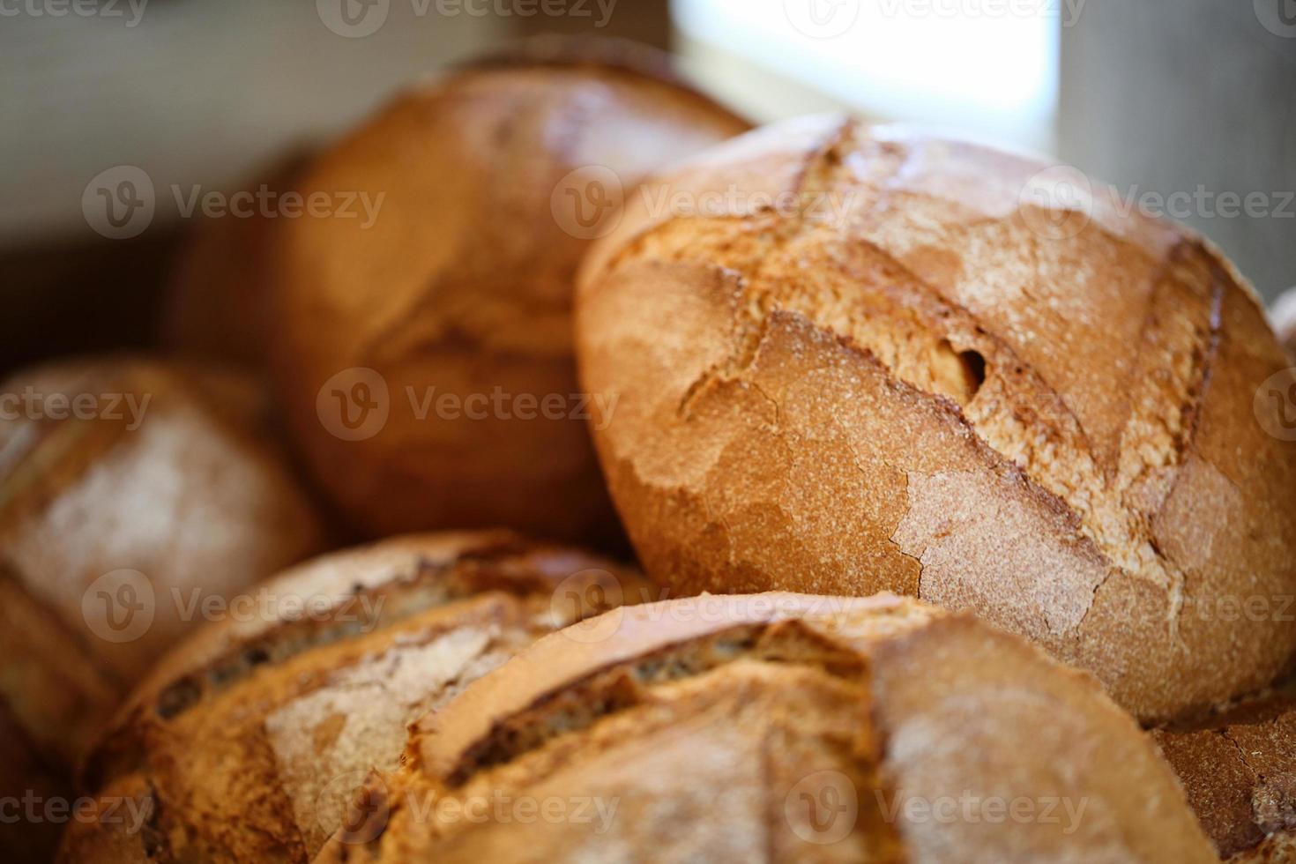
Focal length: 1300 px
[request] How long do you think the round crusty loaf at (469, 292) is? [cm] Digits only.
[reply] 23.0
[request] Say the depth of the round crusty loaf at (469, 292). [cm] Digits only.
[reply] 57.1
